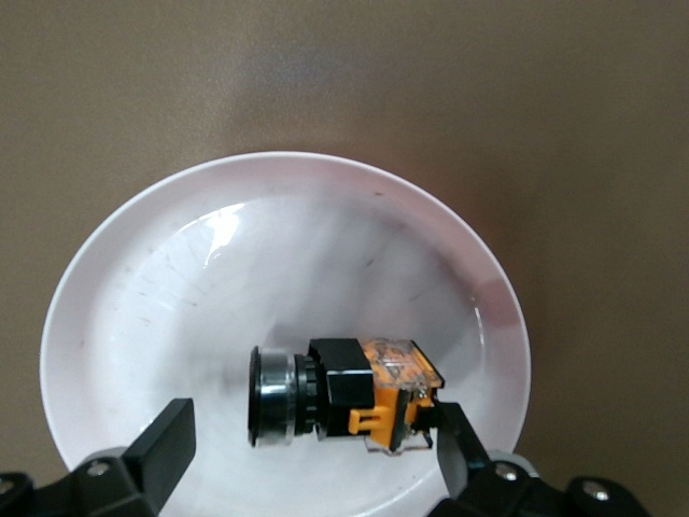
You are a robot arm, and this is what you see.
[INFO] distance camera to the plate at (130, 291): 16cm.
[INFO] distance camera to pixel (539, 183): 16cm.
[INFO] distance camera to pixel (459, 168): 16cm.
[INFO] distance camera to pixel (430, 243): 16cm.
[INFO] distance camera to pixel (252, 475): 19cm.
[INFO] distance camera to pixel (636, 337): 18cm.
